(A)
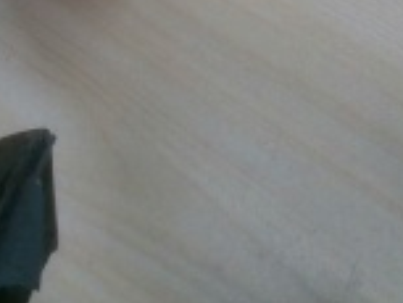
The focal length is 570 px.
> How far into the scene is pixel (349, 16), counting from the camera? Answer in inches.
Around 6.9 in.
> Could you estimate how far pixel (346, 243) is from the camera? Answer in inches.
Close to 5.6 in.
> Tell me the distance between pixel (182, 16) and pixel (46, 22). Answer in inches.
The distance is about 1.6 in.
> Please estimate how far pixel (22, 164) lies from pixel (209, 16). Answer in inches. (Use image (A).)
Estimated: 4.0 in.
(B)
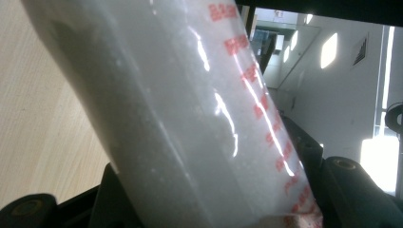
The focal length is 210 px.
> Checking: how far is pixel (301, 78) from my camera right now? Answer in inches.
Around 142.6 in.
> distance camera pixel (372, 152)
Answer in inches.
It's about 94.1 in away.
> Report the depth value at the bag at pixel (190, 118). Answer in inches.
Roughly 2.2 in.
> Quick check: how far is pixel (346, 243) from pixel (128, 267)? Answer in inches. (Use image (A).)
Somewhere around 2.1 in.
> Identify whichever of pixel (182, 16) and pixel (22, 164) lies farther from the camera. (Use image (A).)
Pixel (182, 16) is farther.
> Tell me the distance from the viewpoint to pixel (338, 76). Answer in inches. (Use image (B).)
It's about 116.5 in away.
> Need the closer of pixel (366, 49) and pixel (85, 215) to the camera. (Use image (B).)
It looks like pixel (85, 215) is nearer.
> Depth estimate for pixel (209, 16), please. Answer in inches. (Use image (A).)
It's 6.8 in away.
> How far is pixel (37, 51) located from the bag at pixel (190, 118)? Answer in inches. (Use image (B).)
8.2 in or so.
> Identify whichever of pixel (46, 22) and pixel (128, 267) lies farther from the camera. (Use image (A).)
Pixel (46, 22) sits farther back.
